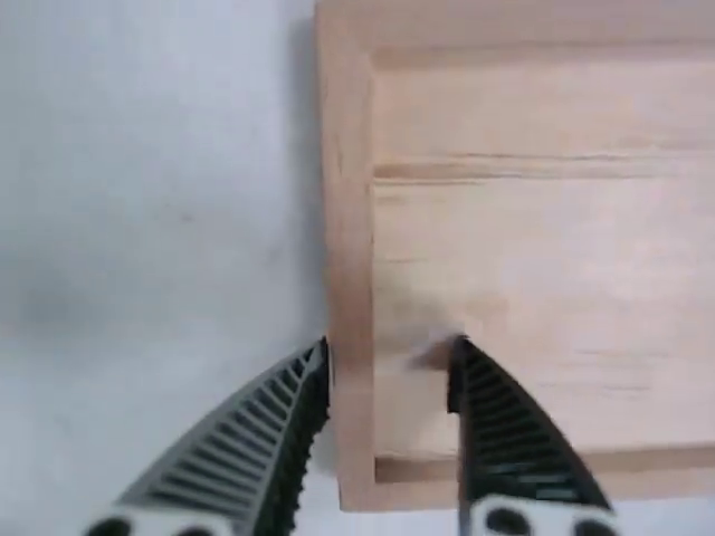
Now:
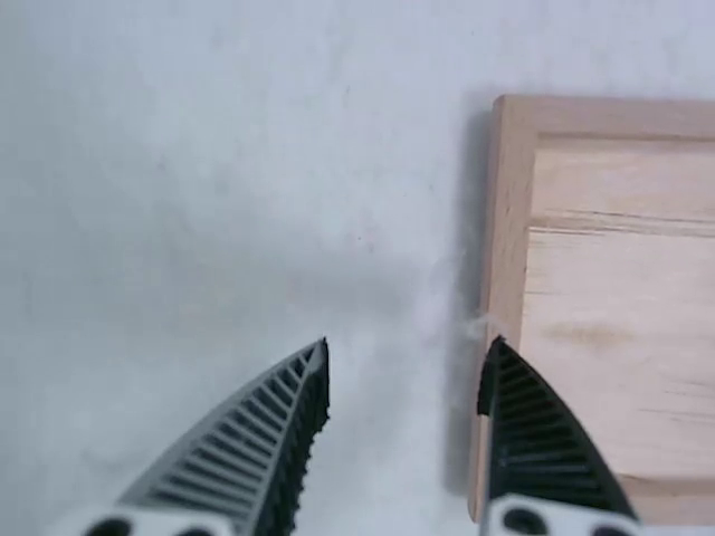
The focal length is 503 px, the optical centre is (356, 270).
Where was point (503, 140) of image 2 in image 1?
[323, 64]
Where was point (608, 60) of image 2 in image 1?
out of view
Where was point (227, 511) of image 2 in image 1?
on the gripper
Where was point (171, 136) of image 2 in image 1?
out of view
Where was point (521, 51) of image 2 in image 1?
out of view
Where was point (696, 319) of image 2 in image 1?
[605, 281]
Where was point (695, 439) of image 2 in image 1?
[602, 415]
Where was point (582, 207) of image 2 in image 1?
[453, 147]
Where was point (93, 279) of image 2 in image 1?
out of view
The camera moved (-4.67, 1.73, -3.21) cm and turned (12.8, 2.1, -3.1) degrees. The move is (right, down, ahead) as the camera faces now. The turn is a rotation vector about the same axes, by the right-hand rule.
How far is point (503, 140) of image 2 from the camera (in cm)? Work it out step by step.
In image 1: (323, 64)
Lens distortion: small
Without the rotation = (323, 64) rotated by (-12.8, -2.1, 3.1) degrees = (315, 184)
Disparity in x = 315 - 503 = -188 px
Pixels from centre = 315 - 356 = -41 px
Depth = (focal length * move right - pixels from centre * move ahead) / disparity = (503 * (-4.67) - (-41) * (-3.21)) / (-188) = (-2349.01 - 131.61) / (-188) = -2480.62 / (-188) = 13.2 cm
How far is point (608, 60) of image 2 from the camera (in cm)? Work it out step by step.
In image 1: out of view, so can't triangulate
Depth ~ 14.0 cm
